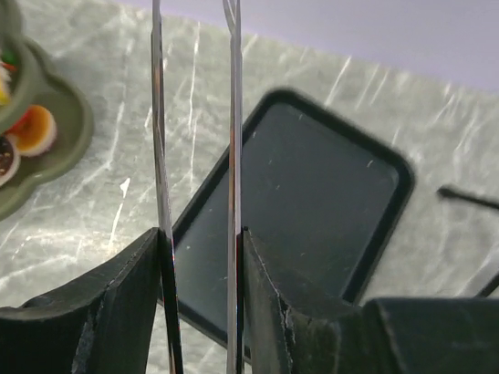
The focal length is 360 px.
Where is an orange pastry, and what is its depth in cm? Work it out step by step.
Location: (34, 135)
Edge pixels: (19, 151), (51, 115)
Size in the image = √((51 − 19)² + (151 − 115)²) = 48 px
Actual size ≈ 6.0 cm
Depth = focal length × actual size / size in the image = 360 × 6.0 / 48 = 45.0 cm
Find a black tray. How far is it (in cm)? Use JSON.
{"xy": [326, 191], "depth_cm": 49.5}
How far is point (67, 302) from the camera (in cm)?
7.6
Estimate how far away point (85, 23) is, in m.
0.546
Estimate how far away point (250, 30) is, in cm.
56.0
